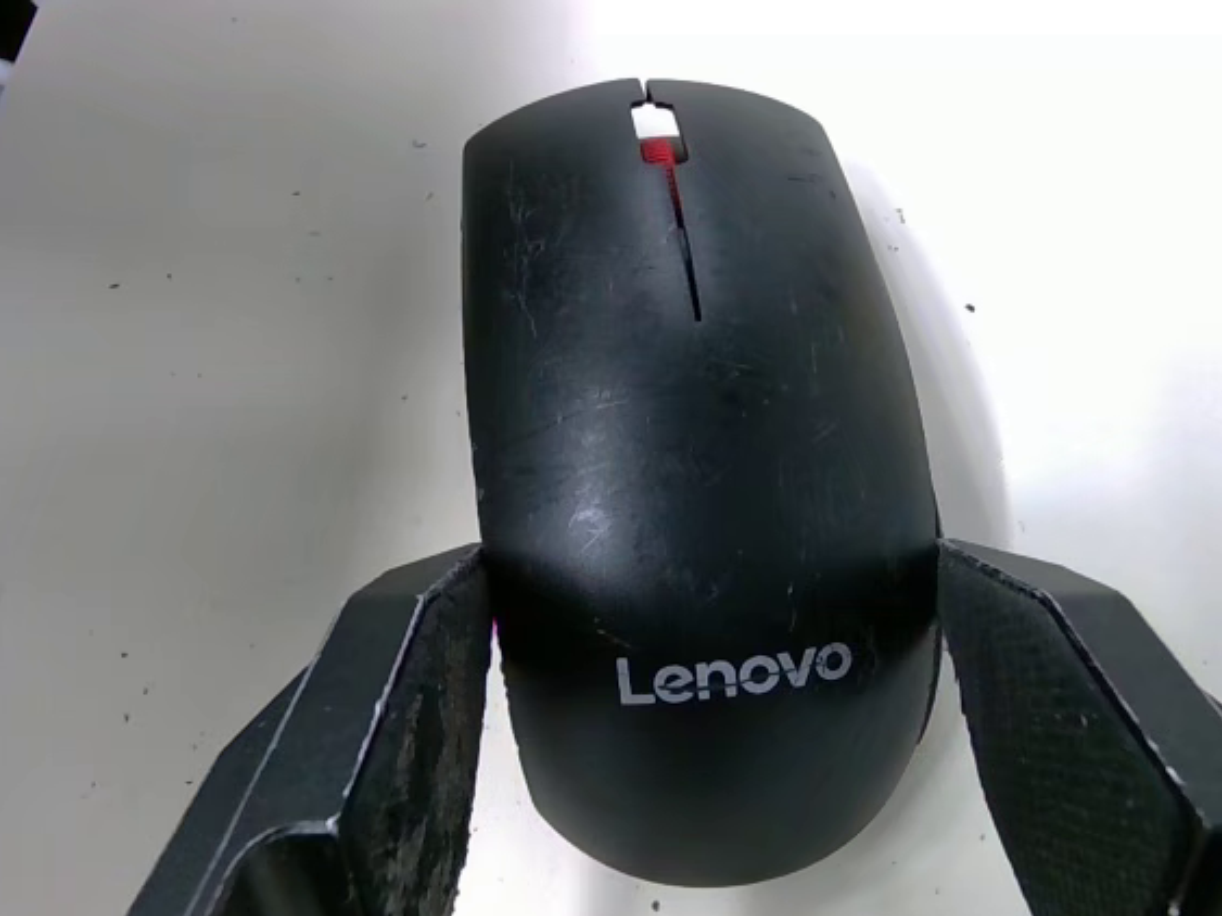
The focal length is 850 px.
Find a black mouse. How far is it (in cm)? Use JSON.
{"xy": [706, 500], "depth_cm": 8.9}
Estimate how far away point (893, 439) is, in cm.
10.0
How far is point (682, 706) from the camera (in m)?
0.086
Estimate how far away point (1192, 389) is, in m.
0.131
